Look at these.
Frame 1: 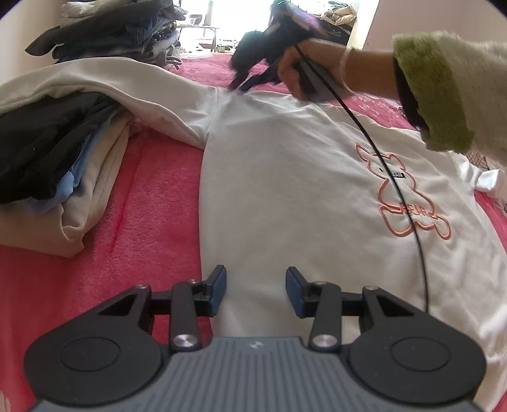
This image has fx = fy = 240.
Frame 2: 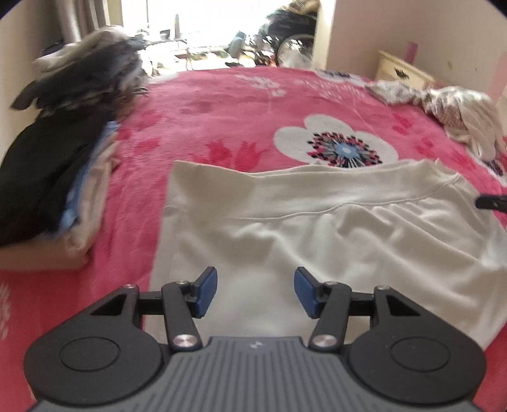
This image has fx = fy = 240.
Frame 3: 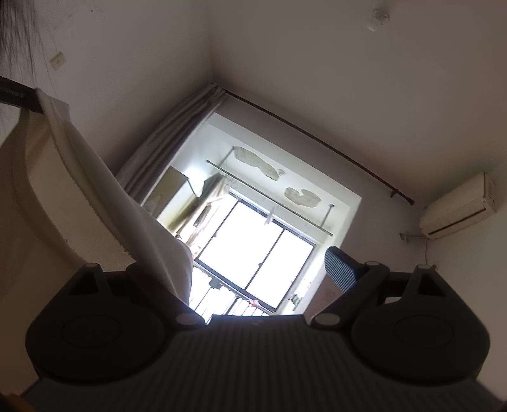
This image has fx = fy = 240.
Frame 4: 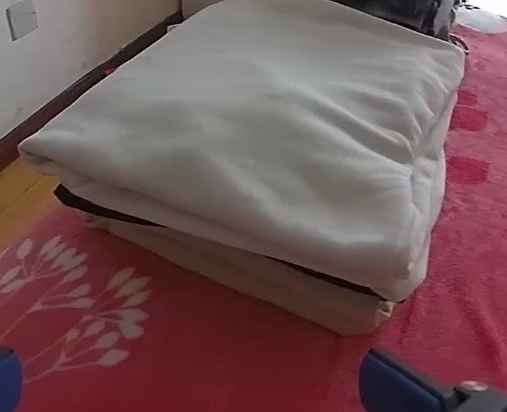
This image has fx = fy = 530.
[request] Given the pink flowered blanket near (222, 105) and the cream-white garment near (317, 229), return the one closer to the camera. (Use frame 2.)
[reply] The cream-white garment
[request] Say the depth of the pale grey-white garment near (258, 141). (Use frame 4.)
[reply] Around 0.339 metres
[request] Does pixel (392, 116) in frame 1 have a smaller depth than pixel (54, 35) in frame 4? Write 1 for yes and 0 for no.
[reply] 1
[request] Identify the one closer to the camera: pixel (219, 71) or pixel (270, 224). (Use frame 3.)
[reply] Pixel (219, 71)
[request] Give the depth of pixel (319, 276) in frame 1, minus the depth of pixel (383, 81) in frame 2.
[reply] -0.489 metres
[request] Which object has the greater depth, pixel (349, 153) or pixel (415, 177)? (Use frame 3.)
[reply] Pixel (349, 153)
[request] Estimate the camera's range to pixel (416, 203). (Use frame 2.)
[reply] Around 0.270 metres
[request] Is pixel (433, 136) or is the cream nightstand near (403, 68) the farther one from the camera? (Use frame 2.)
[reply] The cream nightstand near (403, 68)
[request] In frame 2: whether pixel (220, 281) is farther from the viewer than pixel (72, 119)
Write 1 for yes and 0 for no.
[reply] 0
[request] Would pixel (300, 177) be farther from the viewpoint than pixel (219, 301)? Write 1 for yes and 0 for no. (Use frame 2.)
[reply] 1
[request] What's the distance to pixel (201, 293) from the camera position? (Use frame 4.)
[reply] Around 0.381 metres
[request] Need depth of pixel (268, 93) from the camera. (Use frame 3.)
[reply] Around 2.113 metres
